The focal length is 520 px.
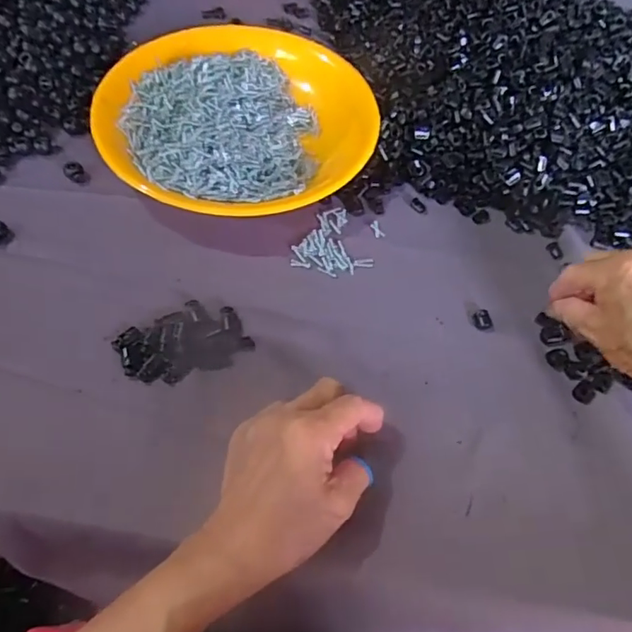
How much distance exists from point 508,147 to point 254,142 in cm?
22.9

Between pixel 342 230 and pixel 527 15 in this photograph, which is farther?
pixel 527 15

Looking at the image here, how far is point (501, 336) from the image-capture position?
40.6 cm

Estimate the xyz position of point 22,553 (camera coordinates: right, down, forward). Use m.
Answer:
(-0.191, 0.155, 0.341)

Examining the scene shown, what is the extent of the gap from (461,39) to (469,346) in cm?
33.3

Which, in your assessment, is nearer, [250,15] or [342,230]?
[342,230]

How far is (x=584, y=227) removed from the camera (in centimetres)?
46.6

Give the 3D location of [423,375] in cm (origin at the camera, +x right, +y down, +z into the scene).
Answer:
(8.0, 4.4, 38.7)

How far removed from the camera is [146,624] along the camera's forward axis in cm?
25.5

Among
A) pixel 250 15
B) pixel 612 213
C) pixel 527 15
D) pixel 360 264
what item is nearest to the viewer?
pixel 360 264

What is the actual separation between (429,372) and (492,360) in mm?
50

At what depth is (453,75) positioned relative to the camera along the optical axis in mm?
515

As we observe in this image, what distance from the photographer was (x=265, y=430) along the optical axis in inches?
11.89

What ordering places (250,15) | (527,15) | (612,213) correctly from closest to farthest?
(612,213) → (527,15) → (250,15)

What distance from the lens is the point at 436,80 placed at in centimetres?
51.8

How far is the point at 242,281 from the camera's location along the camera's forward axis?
1.342ft

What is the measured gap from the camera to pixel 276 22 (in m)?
0.59

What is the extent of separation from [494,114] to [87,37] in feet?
1.36

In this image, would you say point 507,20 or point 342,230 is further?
point 507,20

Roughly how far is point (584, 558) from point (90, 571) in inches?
13.11

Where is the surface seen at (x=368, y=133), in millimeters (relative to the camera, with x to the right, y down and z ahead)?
(47, -162, 466)

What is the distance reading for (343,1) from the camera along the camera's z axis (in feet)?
2.02

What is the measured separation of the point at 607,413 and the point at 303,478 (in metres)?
0.24
